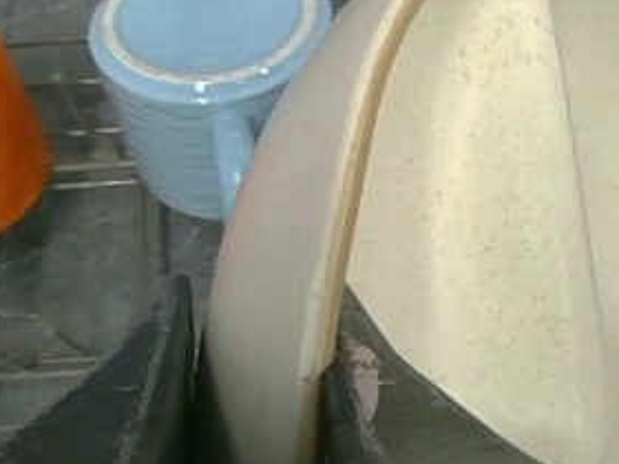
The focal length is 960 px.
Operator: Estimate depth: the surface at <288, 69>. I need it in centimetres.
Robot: 37.4
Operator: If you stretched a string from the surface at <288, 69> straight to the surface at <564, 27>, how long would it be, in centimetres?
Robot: 18.1
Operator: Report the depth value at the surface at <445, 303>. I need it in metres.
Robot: 0.170
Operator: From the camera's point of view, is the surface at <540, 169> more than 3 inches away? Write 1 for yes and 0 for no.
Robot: 1
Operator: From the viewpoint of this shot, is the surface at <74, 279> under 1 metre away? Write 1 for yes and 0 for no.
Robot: 1
